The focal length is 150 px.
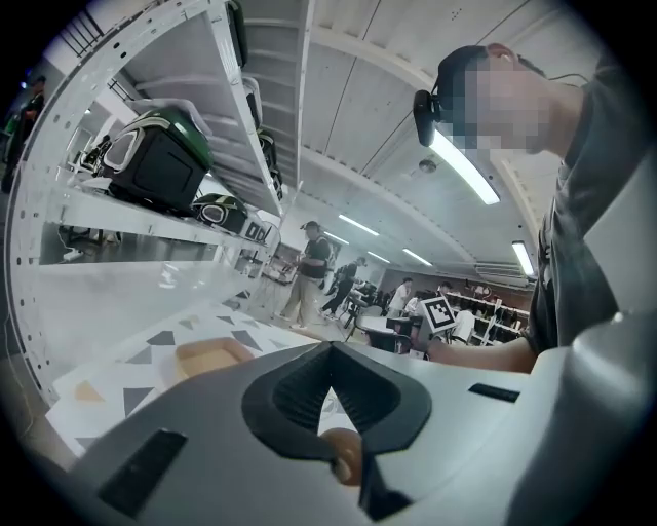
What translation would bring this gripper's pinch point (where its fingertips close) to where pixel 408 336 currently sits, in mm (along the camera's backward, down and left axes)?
(-145, 85, -141)

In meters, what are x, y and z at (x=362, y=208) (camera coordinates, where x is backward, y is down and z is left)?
(-3.928, -1.444, -0.912)

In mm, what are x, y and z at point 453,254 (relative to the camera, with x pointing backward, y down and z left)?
(-3719, -233, -3550)

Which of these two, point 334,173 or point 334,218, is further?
point 334,218

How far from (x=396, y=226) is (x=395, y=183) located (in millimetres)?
1774

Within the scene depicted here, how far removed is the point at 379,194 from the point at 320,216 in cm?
266.9

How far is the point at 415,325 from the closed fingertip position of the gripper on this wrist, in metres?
0.225

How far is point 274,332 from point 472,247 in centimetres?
439.7

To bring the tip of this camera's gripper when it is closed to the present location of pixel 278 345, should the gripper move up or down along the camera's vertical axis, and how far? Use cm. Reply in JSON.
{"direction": "down", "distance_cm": 24.1}

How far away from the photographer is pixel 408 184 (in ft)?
7.630

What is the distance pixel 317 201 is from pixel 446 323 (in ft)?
16.039

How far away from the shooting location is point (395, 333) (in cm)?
25.9

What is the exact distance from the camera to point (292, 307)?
8.325ft

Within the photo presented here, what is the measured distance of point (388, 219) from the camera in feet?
12.738

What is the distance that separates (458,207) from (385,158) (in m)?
1.525

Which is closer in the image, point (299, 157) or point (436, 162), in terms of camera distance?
point (299, 157)

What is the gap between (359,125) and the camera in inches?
64.06

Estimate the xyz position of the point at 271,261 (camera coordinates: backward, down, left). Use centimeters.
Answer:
(-542.9, -3.5, 206.4)

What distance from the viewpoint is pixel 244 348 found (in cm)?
34.5

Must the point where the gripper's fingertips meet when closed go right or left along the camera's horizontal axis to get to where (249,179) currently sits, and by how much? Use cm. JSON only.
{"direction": "left", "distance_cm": 54.5}

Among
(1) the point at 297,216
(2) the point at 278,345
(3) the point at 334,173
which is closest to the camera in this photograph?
(2) the point at 278,345

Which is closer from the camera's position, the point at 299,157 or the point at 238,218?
the point at 238,218

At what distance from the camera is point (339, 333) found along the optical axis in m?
3.070

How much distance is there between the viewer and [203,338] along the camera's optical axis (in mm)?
343

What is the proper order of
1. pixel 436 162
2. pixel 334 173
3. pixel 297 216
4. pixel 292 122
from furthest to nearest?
pixel 297 216 → pixel 334 173 → pixel 436 162 → pixel 292 122

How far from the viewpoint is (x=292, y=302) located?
252.9 cm

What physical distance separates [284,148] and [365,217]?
3.583 m
